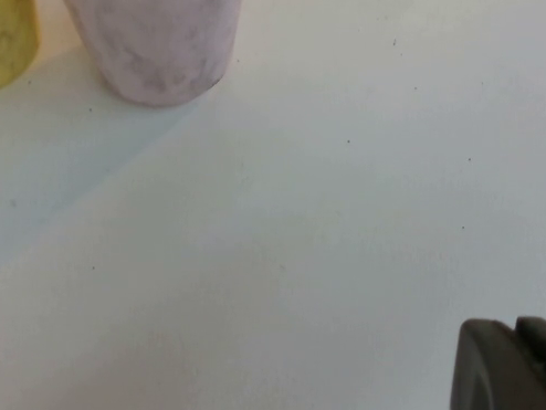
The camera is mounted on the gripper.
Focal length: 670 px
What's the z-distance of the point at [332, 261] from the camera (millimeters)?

245 millimeters

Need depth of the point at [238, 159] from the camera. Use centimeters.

26.7 centimeters

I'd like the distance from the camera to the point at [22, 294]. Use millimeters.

232 millimeters

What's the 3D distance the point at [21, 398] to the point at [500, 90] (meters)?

0.225 meters

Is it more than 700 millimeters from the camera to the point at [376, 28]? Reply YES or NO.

NO

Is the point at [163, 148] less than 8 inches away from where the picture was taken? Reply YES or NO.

NO

